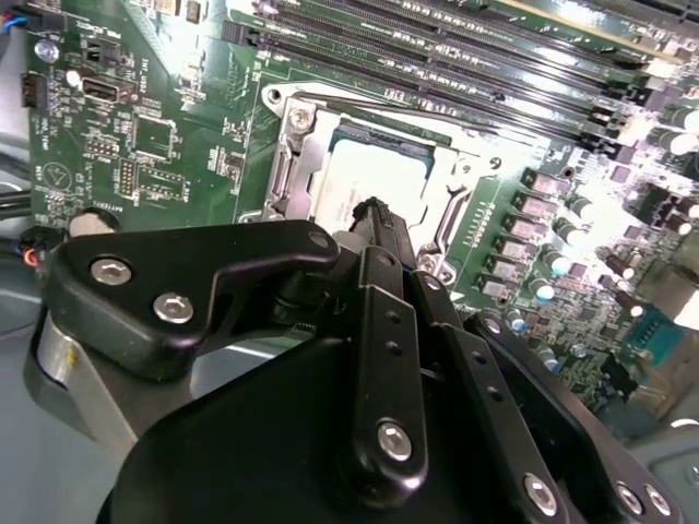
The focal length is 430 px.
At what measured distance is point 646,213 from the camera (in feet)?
0.61

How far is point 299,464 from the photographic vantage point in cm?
6.3

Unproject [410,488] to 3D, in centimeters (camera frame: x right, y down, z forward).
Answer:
(0.9, 3.2, 6.1)

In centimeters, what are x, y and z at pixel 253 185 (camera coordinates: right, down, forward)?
(-4.1, -3.2, 18.9)

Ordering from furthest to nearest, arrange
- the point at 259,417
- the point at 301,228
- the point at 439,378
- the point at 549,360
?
the point at 549,360 > the point at 301,228 > the point at 439,378 > the point at 259,417

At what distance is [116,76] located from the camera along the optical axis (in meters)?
0.17

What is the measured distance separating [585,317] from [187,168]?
0.20 metres

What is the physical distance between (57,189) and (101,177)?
22 mm

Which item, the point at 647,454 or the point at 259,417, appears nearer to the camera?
the point at 259,417

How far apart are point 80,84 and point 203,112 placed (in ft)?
0.14

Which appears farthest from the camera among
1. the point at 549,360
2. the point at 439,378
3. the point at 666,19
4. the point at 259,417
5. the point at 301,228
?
the point at 549,360

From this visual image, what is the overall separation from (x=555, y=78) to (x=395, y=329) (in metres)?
0.13

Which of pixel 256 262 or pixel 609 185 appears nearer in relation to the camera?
pixel 256 262

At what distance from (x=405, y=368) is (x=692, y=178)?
176 millimetres

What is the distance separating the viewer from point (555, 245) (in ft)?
0.66

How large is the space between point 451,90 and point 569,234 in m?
0.08

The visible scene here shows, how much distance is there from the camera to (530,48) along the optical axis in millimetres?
161

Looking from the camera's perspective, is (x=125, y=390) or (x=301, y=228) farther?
(x=301, y=228)

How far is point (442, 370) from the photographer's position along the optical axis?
9.6cm

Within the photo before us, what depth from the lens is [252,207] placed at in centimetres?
19.4

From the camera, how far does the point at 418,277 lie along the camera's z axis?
127 mm

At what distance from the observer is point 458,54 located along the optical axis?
162mm

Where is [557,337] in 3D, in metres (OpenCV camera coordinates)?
(0.108, 0.041, 0.222)
